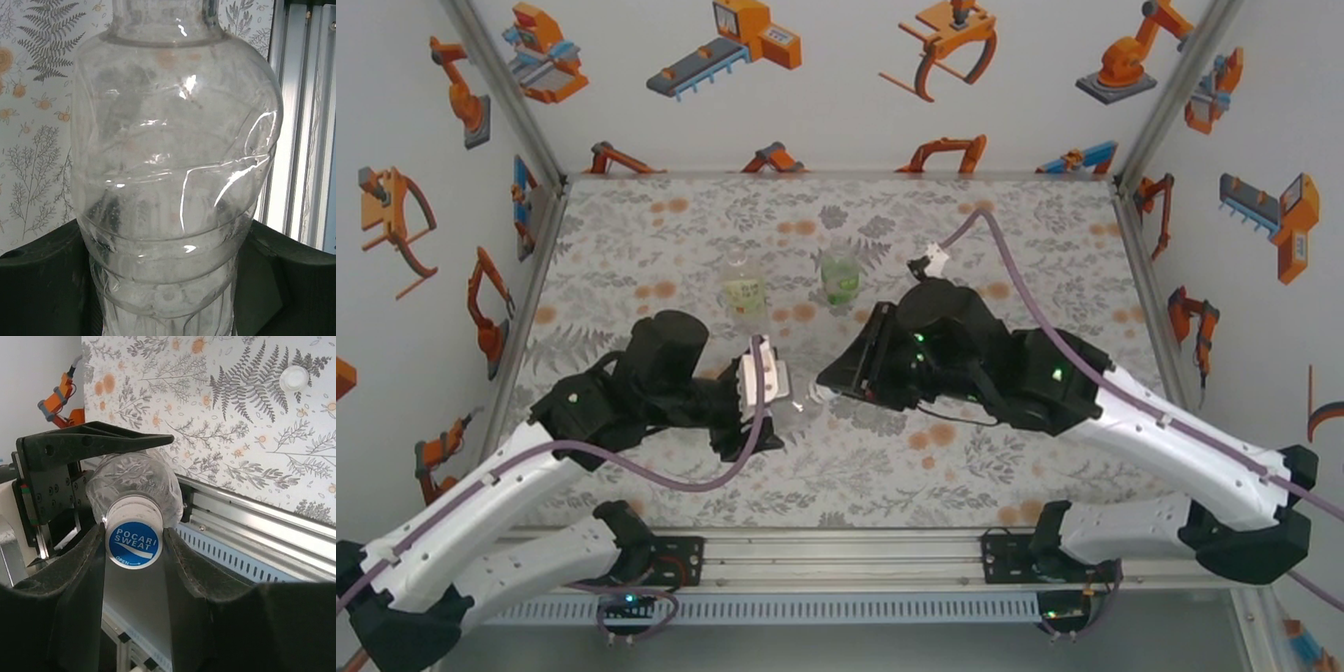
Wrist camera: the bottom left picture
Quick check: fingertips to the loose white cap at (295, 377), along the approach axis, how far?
about 0.251 m

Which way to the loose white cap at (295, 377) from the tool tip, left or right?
right

